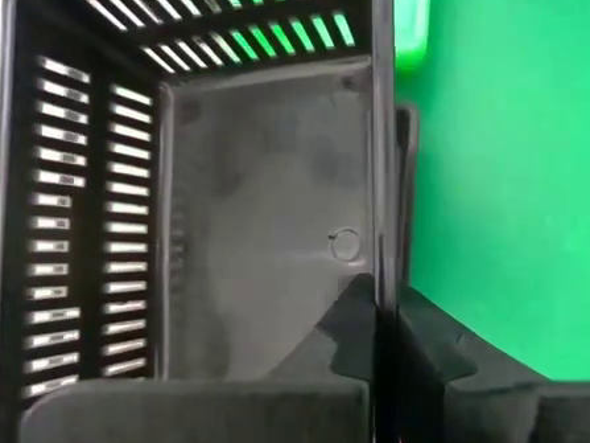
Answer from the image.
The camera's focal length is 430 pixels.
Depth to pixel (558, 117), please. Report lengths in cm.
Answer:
25.1 cm
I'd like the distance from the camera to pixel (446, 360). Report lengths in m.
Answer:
0.062 m
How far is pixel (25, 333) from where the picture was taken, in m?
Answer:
0.164 m
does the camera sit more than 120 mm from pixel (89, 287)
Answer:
Yes
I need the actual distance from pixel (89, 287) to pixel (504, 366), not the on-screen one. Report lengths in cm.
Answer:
17.3 cm
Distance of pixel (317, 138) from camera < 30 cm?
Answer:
Yes
